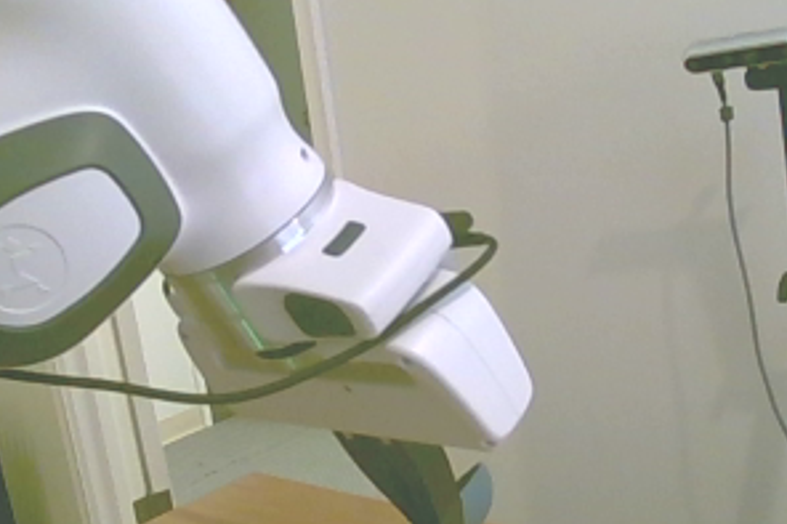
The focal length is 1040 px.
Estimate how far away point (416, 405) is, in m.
0.467
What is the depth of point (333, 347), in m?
0.450
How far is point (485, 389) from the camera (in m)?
0.442
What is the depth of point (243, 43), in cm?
41.4
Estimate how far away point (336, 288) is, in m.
0.420
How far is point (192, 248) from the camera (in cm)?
43.1
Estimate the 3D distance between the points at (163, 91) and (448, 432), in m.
0.189
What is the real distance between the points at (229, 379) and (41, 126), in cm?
20.8
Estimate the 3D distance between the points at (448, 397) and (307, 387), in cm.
10.0
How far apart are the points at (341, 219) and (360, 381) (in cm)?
7.8
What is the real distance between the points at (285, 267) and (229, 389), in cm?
15.0
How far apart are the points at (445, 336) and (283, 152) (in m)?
0.102
